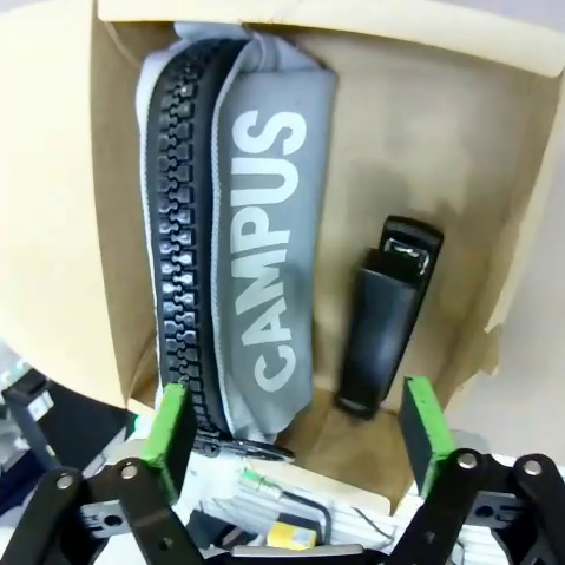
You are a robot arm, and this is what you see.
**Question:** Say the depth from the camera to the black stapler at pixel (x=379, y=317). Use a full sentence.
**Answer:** Measured from the camera, the black stapler at pixel (x=379, y=317) is 0.210 meters away.

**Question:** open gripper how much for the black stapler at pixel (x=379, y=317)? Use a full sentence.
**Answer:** The width across the black stapler at pixel (x=379, y=317) works out to 0.034 meters.

